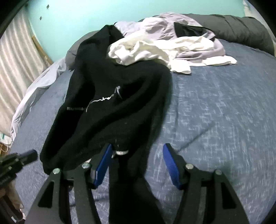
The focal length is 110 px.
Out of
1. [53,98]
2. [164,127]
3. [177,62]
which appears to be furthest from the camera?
[53,98]

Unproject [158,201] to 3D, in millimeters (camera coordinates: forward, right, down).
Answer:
(95, 24, 98)

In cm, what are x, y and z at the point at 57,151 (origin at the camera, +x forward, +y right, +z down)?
(13.5, -13.6, 5.7)

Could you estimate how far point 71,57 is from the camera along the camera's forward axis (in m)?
0.64

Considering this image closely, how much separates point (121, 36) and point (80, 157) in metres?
0.30

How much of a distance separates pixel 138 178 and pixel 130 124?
0.230 ft

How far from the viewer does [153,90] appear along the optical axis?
161mm

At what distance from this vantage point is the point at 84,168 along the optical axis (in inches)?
2.76

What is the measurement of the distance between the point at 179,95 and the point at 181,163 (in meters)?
0.14

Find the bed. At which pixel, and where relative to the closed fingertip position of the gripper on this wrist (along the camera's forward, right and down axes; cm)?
(215, 112), offset (1.0, 12.7, -4.7)

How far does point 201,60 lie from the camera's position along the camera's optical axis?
22.7 cm

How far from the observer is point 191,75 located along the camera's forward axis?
0.704 ft

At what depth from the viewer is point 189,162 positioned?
0.372 ft

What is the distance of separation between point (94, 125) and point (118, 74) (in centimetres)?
8.6

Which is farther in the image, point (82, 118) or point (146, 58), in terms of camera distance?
point (146, 58)

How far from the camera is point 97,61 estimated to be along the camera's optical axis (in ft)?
0.56

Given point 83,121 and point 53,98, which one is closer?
point 83,121

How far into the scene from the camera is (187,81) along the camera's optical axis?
0.667 feet
